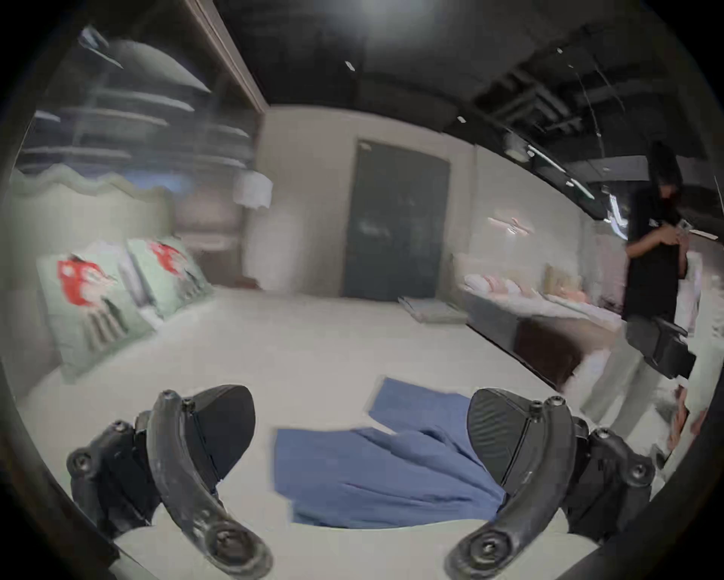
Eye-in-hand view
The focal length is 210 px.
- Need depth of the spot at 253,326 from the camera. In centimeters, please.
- Around 76.2 cm
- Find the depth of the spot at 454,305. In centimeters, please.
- Around 279.0 cm
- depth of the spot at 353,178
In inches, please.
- Around 103.1 in
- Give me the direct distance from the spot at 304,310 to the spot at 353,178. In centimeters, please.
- Around 224.5 cm
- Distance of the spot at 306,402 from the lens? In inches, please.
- Around 17.1 in
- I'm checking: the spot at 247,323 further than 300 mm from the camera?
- Yep
